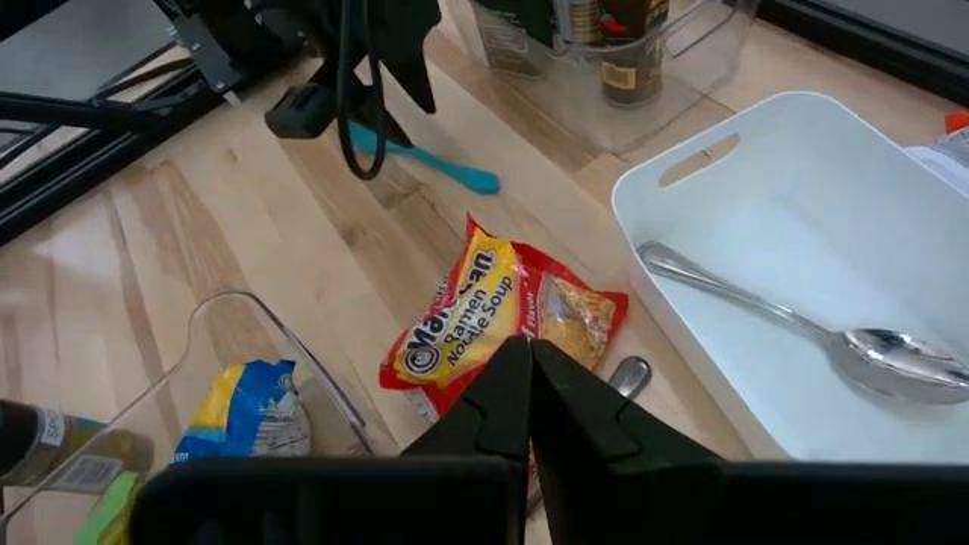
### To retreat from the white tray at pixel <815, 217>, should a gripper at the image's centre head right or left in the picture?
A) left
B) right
A

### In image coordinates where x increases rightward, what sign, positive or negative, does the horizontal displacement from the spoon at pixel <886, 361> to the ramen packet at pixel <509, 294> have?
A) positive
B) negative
B

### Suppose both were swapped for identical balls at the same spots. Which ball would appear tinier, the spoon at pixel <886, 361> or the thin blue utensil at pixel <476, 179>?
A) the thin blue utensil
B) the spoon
A

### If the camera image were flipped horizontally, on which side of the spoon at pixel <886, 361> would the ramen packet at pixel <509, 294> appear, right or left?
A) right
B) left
A

